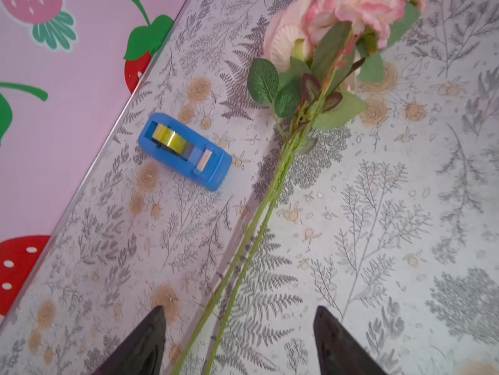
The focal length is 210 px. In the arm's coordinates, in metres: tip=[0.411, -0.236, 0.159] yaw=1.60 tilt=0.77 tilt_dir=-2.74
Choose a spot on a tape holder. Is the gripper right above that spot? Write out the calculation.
Tape holder: pixel (185, 150)
Where the gripper would land: (286, 275)
Error right in the picture ≈ -0.103 m
Error up in the picture ≈ 0.131 m
Picture right, in the arm's axes = (cos(yaw), sin(yaw)) = (cos(1.60), sin(1.60)) = (-0.029, 1.000)
Picture up, in the arm's axes = (-sin(yaw), cos(yaw)) = (-1.000, -0.029)
Move = error right * picture right + error up * picture up = -0.103 * (-0.029, 1.000) + 0.131 * (-1.000, -0.029) = (-0.128, -0.107) m
Target = tip + move = (0.411, -0.236) + (-0.128, -0.107) = (0.283, -0.343) m
Length of the move = sqrt((-0.128)^2 + (-0.107)^2) = 0.167 m
Lined up (within 0.02 m)? 0.167 >= 0.02, so no
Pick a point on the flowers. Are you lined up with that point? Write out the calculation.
Flowers: pixel (316, 82)
Where the gripper would land: (286, 275)
Error right in the picture ≈ 0.046 m
Error up in the picture ≈ 0.166 m
Picture right, in the arm's axes = (cos(yaw), sin(yaw)) = (cos(1.60), sin(1.60)) = (-0.029, 1.000)
Picture up, in the arm's axes = (-sin(yaw), cos(yaw)) = (-1.000, -0.029)
Move = error right * picture right + error up * picture up = 0.046 * (-0.029, 1.000) + 0.166 * (-1.000, -0.029) = (-0.167, 0.041) m
Target = tip + move = (0.411, -0.236) + (-0.167, 0.041) = (0.244, -0.195) m
Length of the move = sqrt((-0.167)^2 + 0.041^2) = 0.172 m
Lined up (within 0.02 m)? 0.172 >= 0.02, so no
